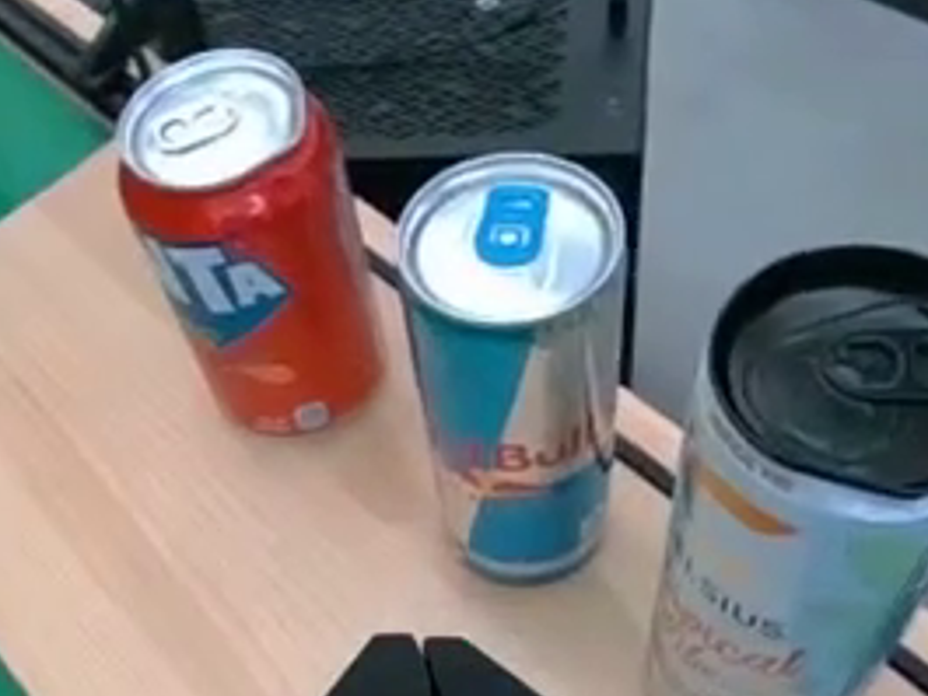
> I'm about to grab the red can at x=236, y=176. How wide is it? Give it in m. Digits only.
0.061
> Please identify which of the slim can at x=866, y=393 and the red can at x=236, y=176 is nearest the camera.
slim can
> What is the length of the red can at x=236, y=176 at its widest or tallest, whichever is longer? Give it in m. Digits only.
0.127
